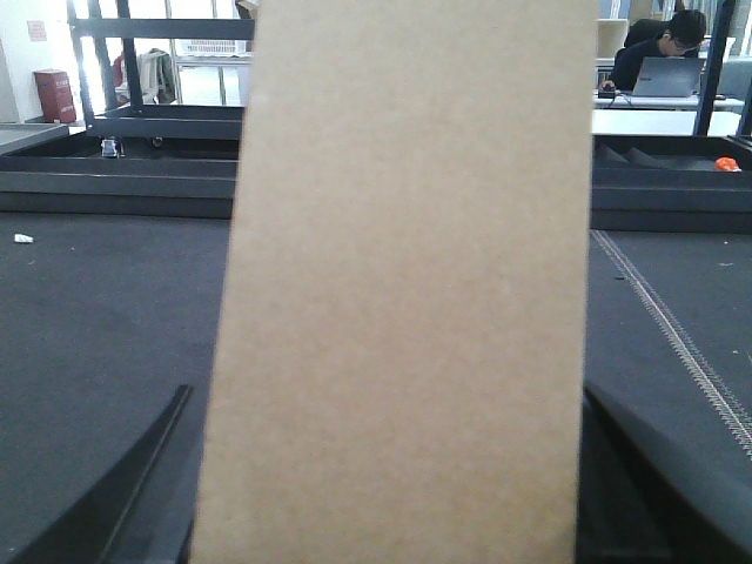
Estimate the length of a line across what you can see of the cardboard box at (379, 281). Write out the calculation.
Physical size: about 5.5 cm
Edge pixels: (226, 275), (585, 290)
Size in the image = sqrt((585 - 226)^2 + (290 - 275)^2) = 359 px
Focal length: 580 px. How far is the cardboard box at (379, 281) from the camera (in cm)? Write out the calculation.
Depth = focal length * physical size / size in the image = 580 * 5.5 / 359 = 8.9 cm
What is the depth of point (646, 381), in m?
0.639
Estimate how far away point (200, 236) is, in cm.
105.0
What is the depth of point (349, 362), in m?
0.089
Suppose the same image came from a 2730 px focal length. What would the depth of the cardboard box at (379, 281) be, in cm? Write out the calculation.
Depth = focal length * physical size / size in the image = 2730 * 5.5 / 359 = 41.8 cm
